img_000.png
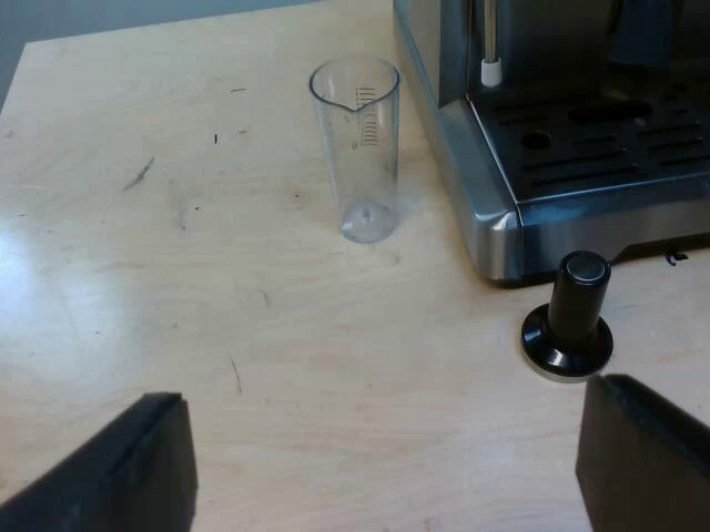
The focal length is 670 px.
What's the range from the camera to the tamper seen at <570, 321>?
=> 356 millimetres
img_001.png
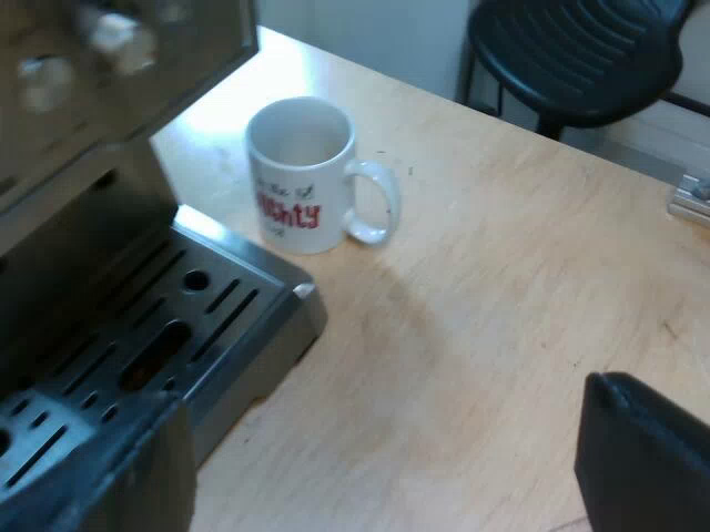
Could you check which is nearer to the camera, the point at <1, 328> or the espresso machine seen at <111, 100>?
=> the espresso machine seen at <111, 100>
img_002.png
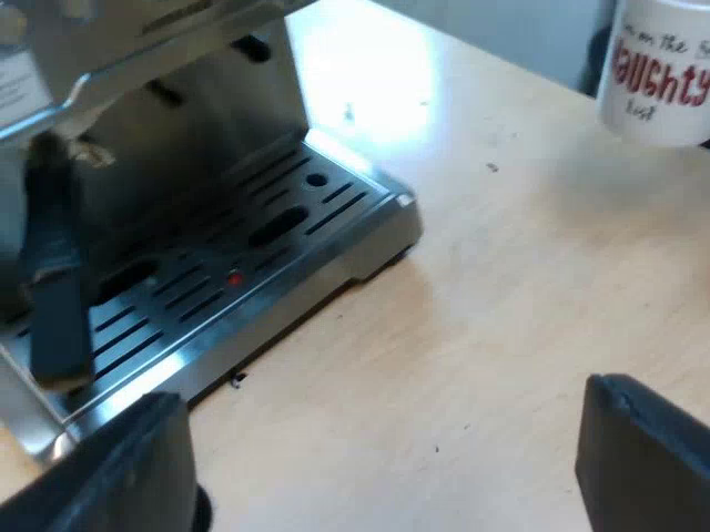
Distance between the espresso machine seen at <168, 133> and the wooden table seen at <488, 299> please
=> 265 millimetres
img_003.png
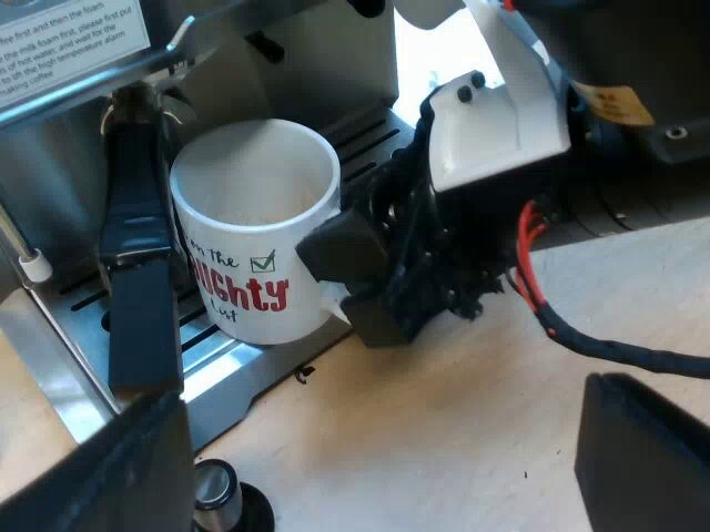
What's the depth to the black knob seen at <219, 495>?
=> 306 millimetres
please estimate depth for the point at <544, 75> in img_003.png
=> 207 millimetres
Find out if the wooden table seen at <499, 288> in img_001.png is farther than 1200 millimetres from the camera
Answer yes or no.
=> no
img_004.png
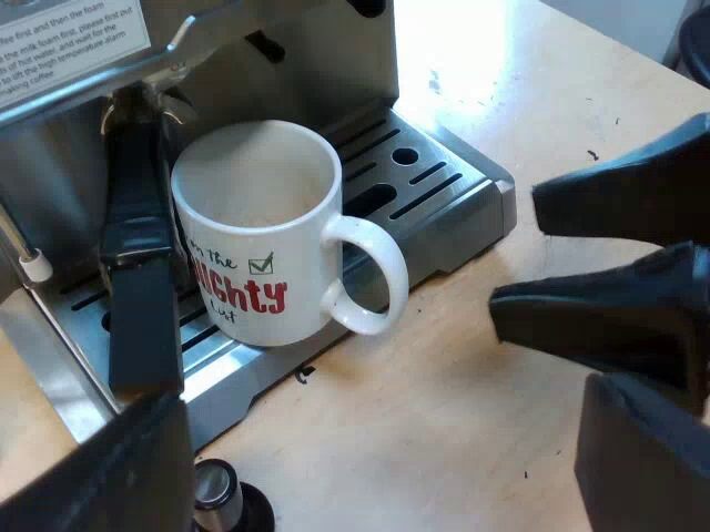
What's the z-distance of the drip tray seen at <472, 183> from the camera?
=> 458 millimetres
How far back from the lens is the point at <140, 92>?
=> 278 millimetres
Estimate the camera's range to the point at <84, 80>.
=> 224 millimetres
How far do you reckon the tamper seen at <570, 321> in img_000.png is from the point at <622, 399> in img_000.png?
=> 262 millimetres
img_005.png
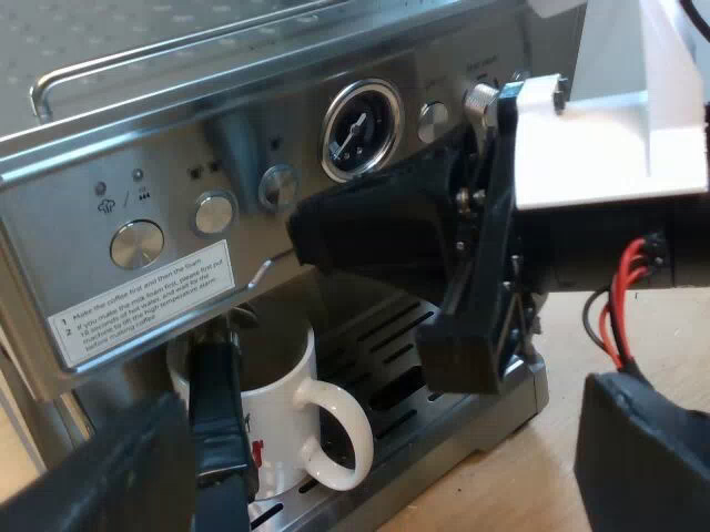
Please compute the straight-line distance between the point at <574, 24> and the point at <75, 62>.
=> 242 millimetres
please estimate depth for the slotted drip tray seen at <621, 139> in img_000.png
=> 424 millimetres
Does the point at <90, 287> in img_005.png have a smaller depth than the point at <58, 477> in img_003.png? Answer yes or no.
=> no
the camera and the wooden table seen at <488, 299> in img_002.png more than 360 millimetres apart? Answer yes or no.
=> yes
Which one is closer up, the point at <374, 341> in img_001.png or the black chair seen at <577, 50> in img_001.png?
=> the point at <374, 341> in img_001.png
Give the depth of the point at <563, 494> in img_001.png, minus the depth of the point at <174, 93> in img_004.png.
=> 95 millimetres
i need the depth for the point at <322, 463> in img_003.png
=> 390 millimetres
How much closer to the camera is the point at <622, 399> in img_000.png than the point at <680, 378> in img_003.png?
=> 330 millimetres
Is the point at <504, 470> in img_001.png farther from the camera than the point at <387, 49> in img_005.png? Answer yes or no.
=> yes
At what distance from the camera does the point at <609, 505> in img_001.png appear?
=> 109 millimetres
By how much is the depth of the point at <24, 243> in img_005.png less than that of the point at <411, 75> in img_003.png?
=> 427 millimetres
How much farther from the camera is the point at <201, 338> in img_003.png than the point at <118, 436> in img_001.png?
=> 278 millimetres
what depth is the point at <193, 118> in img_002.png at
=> 478 millimetres
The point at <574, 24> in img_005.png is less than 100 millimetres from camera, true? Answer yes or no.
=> no
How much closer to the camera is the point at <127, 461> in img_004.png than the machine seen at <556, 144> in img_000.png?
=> 332 millimetres
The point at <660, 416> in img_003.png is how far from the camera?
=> 97 millimetres
